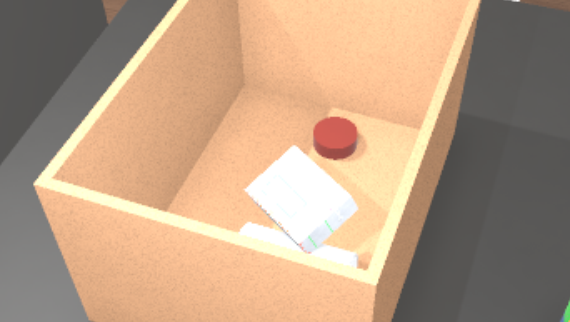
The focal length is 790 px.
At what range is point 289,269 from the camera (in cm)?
62.7

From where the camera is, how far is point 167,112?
0.865m

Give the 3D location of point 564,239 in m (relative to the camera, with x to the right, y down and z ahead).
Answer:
(0.326, 0.091, 0.892)

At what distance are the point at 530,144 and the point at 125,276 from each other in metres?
0.546

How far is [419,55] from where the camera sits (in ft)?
3.042

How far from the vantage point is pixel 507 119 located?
3.368ft

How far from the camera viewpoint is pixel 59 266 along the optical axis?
2.911 ft

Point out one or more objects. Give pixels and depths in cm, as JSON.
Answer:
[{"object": "box", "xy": [302, 199], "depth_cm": 76.5}]

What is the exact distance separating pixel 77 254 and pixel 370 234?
33.1 cm

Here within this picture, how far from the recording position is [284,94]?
1060mm

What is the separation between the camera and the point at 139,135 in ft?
2.674

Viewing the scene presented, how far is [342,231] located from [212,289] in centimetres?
24.8

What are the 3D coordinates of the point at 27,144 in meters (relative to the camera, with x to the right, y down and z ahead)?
(-0.320, -0.020, 1.013)

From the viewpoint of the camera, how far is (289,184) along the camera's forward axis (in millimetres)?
780
